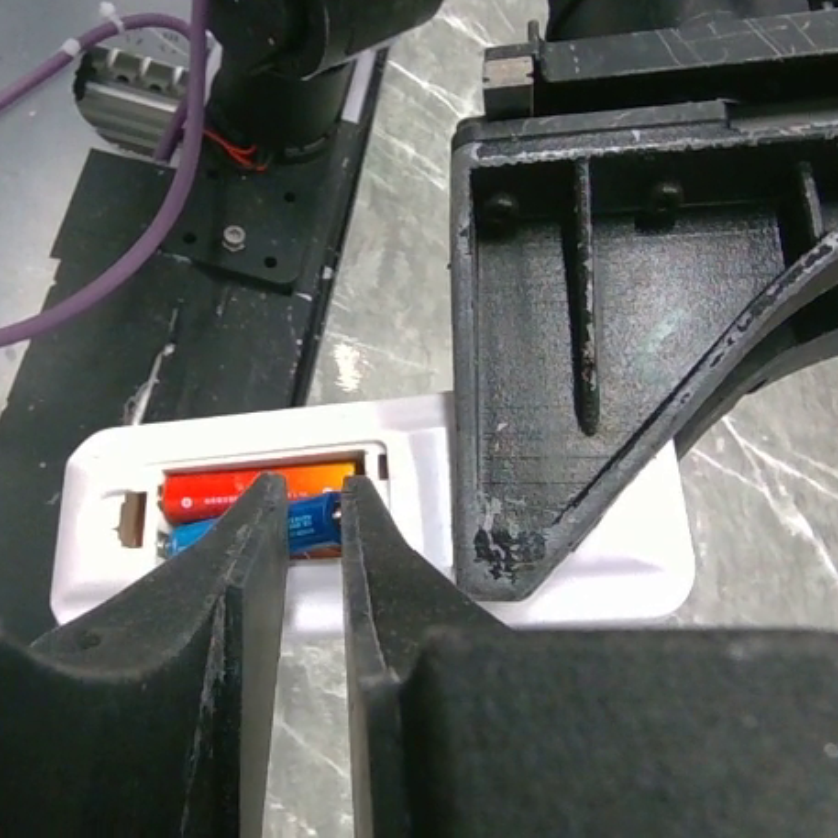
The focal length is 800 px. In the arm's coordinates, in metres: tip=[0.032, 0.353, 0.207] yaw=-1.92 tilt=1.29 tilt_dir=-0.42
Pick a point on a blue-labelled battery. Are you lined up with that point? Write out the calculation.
Blue-labelled battery: at (312, 512)
Going straight down, the gripper lands at: (307, 498)
Offset right in the picture ~ 0.001 m
Offset up in the picture ~ -0.002 m
Picture right, in the arm's axes = (cos(yaw), sin(yaw)) = (cos(-1.92), sin(-1.92)) = (-0.342, -0.940)
Picture up, in the arm's axes = (-sin(yaw), cos(yaw)) = (0.940, -0.342)
Move = offset right * picture right + offset up * picture up = 0.001 * (-0.342, -0.940) + (-0.002) * (0.940, -0.342) = (-0.002, 0.000) m
Goal = tip + move = (0.032, 0.353) + (-0.002, 0.000) = (0.030, 0.353) m
Distance to move = sqrt((-0.002)**2 + 0.000**2) = 0.002 m
Lined up (within 0.02 m)? 0.002 < 0.02, so yes
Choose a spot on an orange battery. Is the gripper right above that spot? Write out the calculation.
Orange battery: at (198, 494)
Going straight down, the gripper lands at: (307, 498)
Offset right in the picture ~ -0.020 m
Offset up in the picture ~ 0.005 m
Picture right, in the arm's axes = (cos(yaw), sin(yaw)) = (cos(-1.92), sin(-1.92)) = (-0.342, -0.940)
Picture up, in the arm's axes = (-sin(yaw), cos(yaw)) = (0.940, -0.342)
Move = offset right * picture right + offset up * picture up = -0.020 * (-0.342, -0.940) + 0.005 * (0.940, -0.342) = (0.012, 0.017) m
Goal = tip + move = (0.032, 0.353) + (0.012, 0.017) = (0.044, 0.370) m
Distance to move = sqrt(0.012**2 + 0.017**2) = 0.021 m
Lined up (within 0.02 m)? 0.021 >= 0.02, so no
